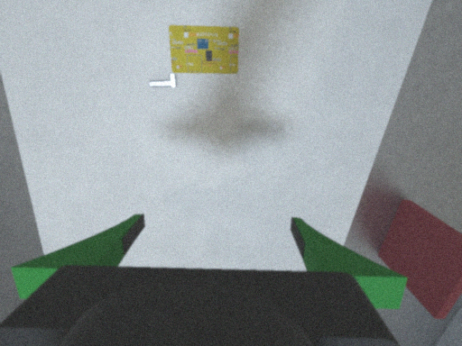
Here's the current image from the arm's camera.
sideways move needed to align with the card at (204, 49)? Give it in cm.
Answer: That's 3.0 centimetres to the left.
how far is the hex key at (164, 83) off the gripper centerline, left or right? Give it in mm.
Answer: Should be 82 millimetres to the left.
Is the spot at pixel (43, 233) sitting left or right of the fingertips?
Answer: Hmm, left.
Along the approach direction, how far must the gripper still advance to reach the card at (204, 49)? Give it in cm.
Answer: About 21.1 centimetres.
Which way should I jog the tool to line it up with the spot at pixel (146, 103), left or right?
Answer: It's left for the spot at pixel (146, 103).
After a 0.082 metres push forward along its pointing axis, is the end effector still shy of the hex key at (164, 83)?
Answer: yes
